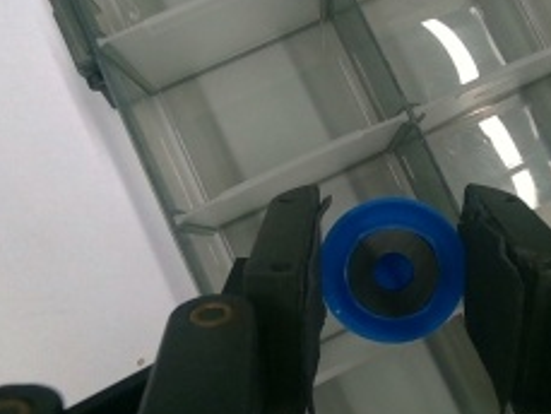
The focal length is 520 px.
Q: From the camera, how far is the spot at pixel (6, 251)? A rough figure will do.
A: roughly 18 cm
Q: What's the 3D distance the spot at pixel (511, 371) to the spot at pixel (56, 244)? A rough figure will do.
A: roughly 15 cm
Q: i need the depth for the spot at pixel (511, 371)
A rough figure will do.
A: roughly 7 cm
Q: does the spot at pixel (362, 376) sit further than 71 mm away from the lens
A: yes
